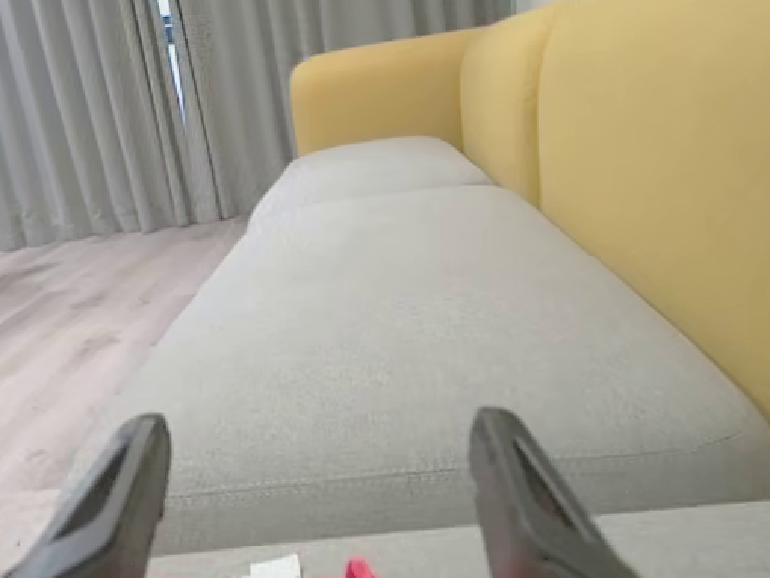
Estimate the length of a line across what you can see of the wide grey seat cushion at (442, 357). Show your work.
Actual size ≈ 49.8 cm
Endpoints: (126, 386), (683, 336)
Size in the image = √((683 − 126)² + (386 − 336)²) = 559 px
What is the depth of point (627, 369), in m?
0.57
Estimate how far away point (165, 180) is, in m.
3.62
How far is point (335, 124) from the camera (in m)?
2.62
